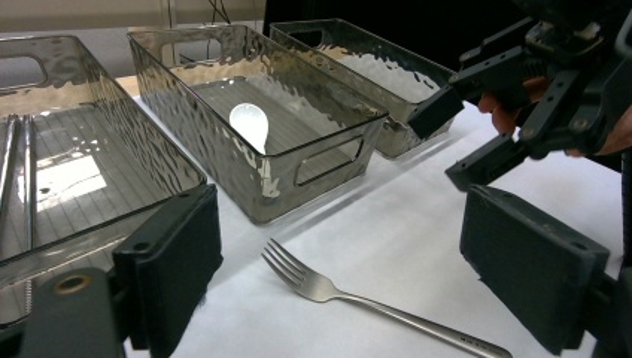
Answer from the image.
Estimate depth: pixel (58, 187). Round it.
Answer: 27 cm or so.
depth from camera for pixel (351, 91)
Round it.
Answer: Maybe 34 cm.
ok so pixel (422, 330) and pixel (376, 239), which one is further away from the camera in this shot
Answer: It's pixel (376, 239).
